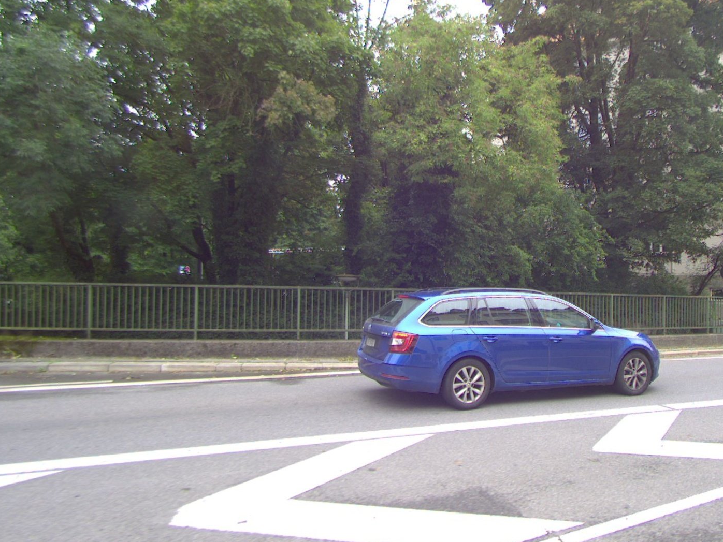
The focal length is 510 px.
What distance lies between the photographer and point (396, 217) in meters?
17.0

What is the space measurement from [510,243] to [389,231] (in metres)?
4.04

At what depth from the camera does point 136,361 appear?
30.4ft

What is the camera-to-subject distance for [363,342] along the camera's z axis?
603 cm

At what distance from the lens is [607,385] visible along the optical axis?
22.0 feet

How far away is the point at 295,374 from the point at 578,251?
1188 cm

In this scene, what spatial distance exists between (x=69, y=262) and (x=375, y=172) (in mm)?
9546

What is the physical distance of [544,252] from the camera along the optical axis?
1743 cm

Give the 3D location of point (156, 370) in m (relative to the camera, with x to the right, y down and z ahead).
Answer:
(-3.38, 1.61, 8.89)

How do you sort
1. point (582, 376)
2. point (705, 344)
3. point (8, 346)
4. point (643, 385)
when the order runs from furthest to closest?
point (705, 344) > point (8, 346) > point (643, 385) > point (582, 376)

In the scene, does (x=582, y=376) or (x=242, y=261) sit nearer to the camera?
(x=582, y=376)

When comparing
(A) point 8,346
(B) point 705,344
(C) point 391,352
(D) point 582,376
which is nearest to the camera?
(C) point 391,352

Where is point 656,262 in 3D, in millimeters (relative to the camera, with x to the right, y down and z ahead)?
(15621, -443, 25514)

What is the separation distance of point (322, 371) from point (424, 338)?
3.18 meters

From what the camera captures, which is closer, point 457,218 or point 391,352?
point 391,352

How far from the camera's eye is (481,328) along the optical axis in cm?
625

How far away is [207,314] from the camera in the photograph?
1615 centimetres

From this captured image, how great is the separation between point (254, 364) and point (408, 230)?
8.81 metres

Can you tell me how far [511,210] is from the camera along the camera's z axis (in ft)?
59.7

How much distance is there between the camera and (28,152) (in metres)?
9.27

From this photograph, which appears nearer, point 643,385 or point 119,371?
point 643,385

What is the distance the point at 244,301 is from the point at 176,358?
22.1 ft

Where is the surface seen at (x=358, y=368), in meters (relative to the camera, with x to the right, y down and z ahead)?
(-0.02, 1.09, 5.92)
